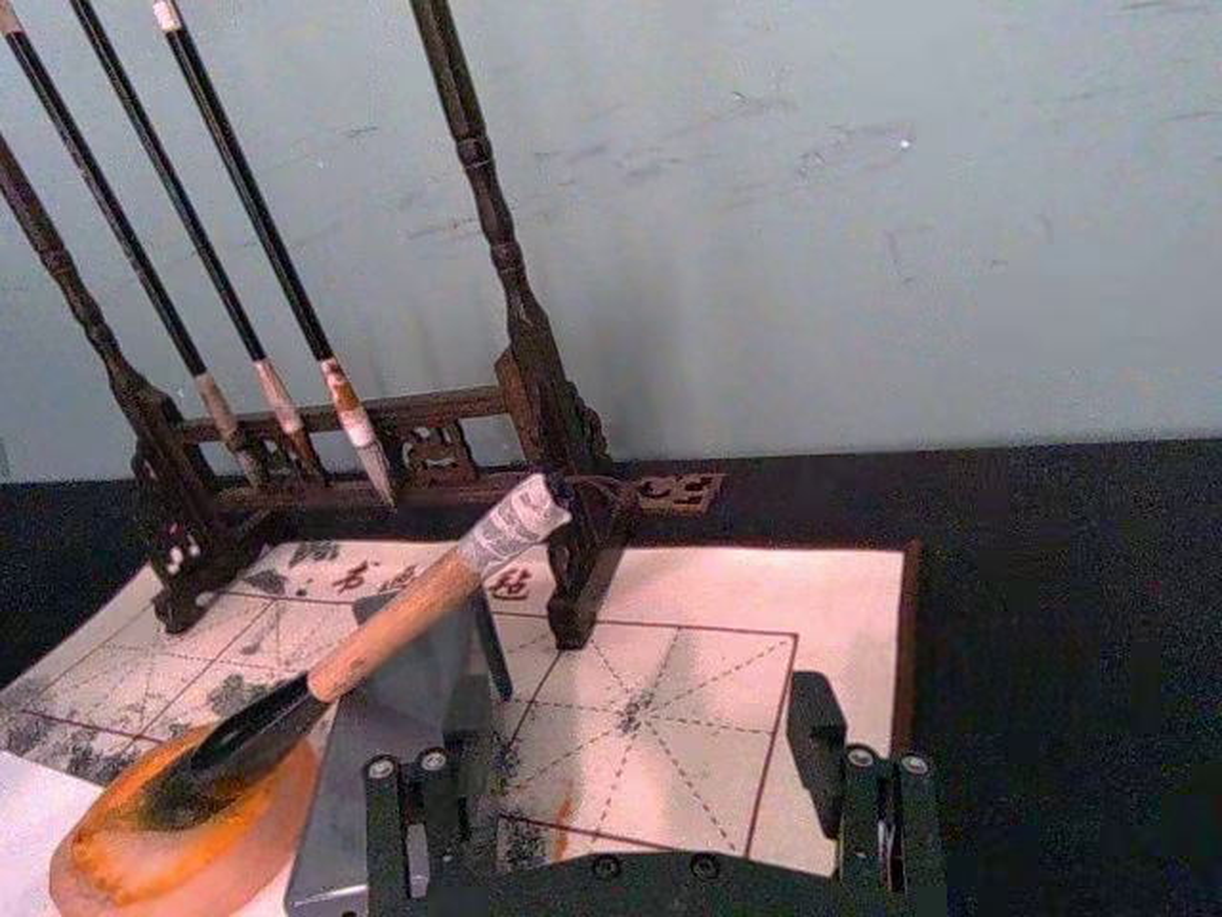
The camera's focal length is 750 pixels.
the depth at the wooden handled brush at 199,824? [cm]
26.7 cm
